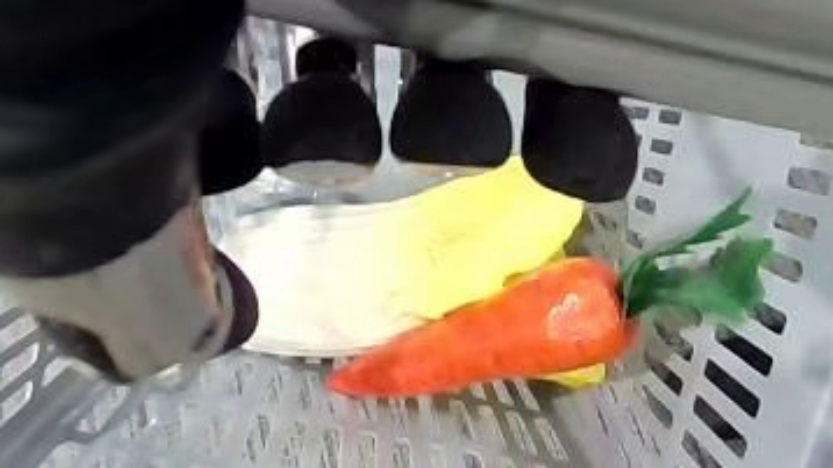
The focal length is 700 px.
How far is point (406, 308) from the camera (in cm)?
34.7
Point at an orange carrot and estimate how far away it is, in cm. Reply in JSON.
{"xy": [557, 320], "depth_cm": 30.0}
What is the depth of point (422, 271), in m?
0.348
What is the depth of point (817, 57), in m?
0.078
